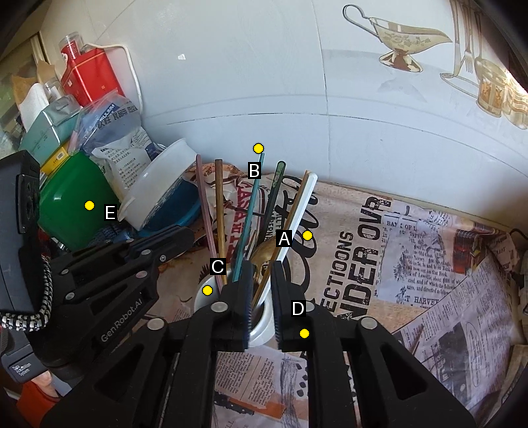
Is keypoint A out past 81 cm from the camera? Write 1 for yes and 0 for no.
0
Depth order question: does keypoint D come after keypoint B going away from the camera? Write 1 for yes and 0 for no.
0
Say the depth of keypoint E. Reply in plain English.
The image puts keypoint E at a depth of 31.4 cm.
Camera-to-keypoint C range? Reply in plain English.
Seen from the camera, keypoint C lies at a depth of 22.1 cm.
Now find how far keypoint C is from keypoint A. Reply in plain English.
The distance of keypoint A from keypoint C is about 19.2 cm.
